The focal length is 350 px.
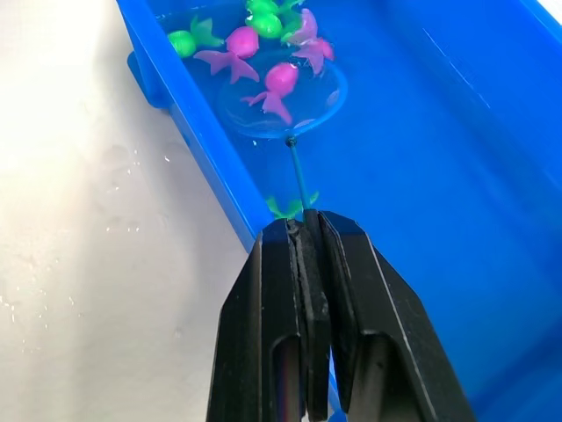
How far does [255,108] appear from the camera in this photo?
0.189m

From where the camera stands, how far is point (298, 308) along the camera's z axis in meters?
0.060

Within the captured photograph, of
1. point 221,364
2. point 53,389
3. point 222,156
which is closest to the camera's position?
point 221,364

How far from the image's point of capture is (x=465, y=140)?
0.223 metres

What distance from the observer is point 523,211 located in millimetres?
212

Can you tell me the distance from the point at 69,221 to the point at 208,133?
12.2 centimetres

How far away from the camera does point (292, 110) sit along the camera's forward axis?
189 millimetres

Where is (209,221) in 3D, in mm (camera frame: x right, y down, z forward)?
(-41, 7, 198)

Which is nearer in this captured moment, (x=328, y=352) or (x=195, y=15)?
(x=328, y=352)

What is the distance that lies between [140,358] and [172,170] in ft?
0.343

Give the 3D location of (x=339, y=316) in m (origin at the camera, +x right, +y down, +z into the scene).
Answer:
(0.011, 0.020, 0.064)

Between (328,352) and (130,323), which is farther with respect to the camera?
(130,323)

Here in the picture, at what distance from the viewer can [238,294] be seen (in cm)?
6.5

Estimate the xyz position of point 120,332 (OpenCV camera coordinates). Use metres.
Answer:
(-0.082, 0.064, 0.174)

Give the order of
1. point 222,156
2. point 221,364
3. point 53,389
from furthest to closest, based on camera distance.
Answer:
point 53,389
point 222,156
point 221,364

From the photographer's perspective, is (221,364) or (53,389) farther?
(53,389)

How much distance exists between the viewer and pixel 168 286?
7.29 inches

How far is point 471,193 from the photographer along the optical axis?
0.211 metres

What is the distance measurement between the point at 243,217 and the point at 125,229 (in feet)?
0.376

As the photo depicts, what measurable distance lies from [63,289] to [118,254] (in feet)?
0.104

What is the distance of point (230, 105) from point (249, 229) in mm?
106

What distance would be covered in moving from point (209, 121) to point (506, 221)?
7.40 inches

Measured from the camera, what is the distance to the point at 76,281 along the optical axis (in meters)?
0.180
